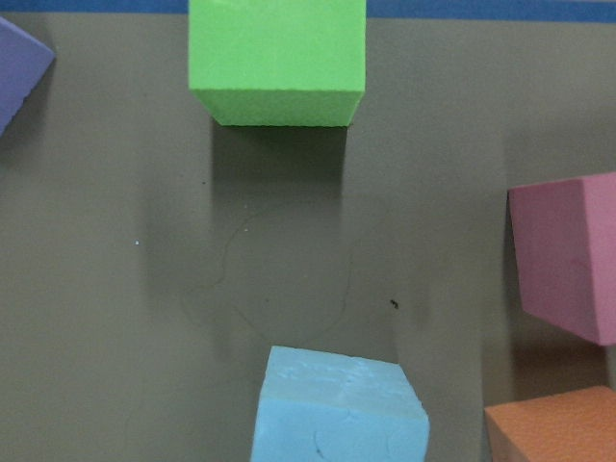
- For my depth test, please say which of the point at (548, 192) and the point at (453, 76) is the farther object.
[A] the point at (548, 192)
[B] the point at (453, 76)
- B
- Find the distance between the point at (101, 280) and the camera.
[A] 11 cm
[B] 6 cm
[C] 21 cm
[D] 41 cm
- C
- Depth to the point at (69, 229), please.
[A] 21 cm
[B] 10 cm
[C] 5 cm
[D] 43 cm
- A
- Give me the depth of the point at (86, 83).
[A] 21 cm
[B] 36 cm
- A
